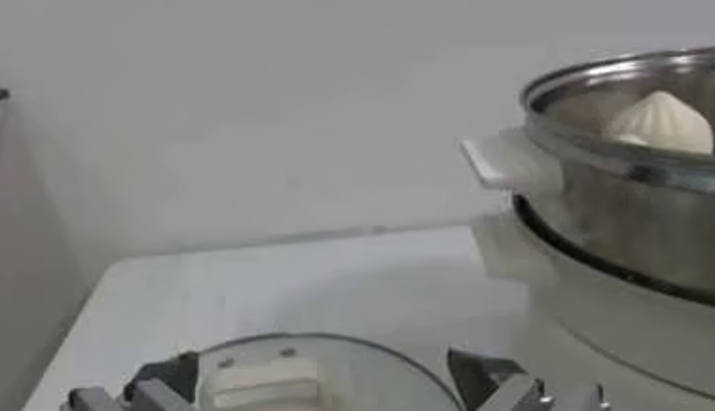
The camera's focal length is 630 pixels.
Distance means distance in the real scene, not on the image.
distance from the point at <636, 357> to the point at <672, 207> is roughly 96 mm
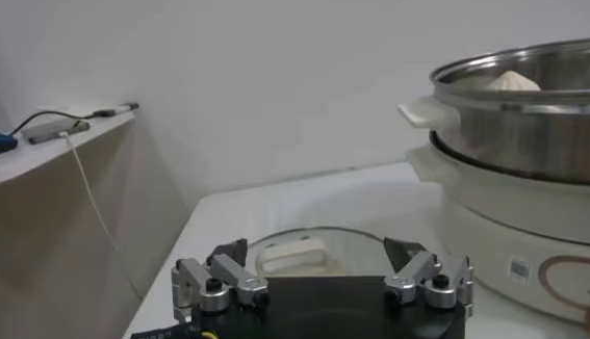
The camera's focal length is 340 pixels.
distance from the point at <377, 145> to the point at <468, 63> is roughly 294 mm
